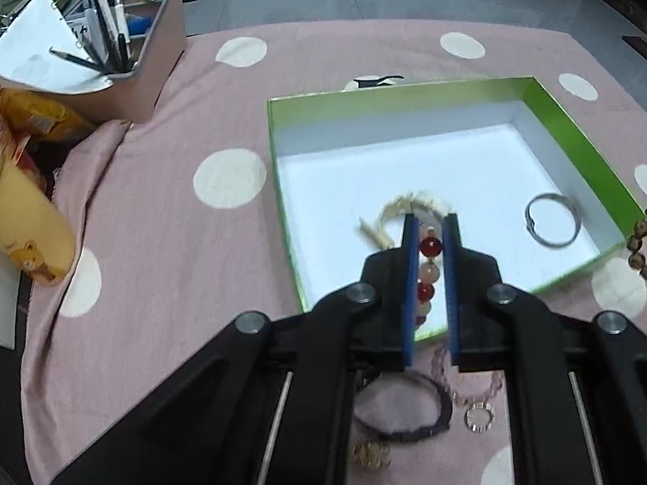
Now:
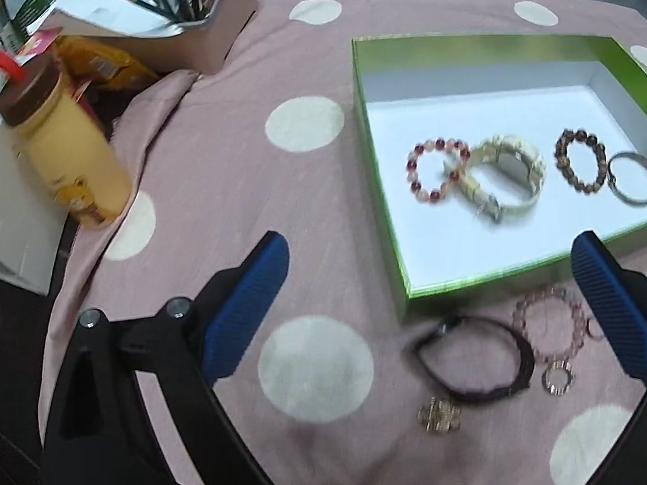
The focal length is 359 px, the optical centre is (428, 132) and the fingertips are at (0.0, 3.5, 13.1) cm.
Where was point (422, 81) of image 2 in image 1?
[338, 134]
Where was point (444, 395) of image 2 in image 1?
[373, 436]
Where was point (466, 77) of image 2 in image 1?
[382, 128]
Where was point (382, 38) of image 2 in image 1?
[296, 96]
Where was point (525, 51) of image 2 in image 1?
[443, 96]
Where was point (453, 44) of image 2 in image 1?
[368, 96]
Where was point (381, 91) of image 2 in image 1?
[299, 145]
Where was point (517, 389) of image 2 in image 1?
[439, 428]
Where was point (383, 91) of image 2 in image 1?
[301, 145]
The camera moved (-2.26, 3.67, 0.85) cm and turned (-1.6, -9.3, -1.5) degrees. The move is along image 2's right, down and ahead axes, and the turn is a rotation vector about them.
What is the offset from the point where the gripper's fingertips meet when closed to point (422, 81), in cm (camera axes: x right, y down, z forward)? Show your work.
In image 1: (338, 134)
Lens distortion: small
Corrected for the turn = (338, 134) rotated by (1.6, 9.3, 1.5) degrees = (398, 122)
Parallax in y = 122 - 81 = 41 px
Pixels from centre = 122 - 132 = -10 px
Depth = (focal length · move down - pixels from centre · move ahead) / parallax = (359 · 3.67 - (-10) · 0.85) / 41 = (1317.53 - (-8.5)) / 41 = 1326.03 / 41 = 32.3 cm
Right of the camera = (x - centre x) · depth / focal length = (422 - 428) · 32.3 / 359 = -0.5 cm
Down from the camera = (y - centre y) · depth / focal length = (81 - 132) · 32.3 / 359 = -4.6 cm
From the fingertips = (right, down, depth) - fingertips = (-0.5, -4.6, 32.3) - (0.0, 3.5, 13.1) = (-0.5, -8.1, 19.2) cm
Between the fingers? no
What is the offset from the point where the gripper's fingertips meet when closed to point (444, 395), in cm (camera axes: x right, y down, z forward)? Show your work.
In image 1: (373, 436)
Lens distortion: too large to triangulate
Depth by eye ≈ 17.3 cm
Right of the camera ≈ 1.0 cm
Down from the camera ≈ 15.8 cm
From the fingertips = (right, down, depth) - fingertips = (1.0, 15.8, 17.3) - (0.0, 3.5, 13.1) = (1.0, 12.3, 4.2) cm
Between the fingers? no
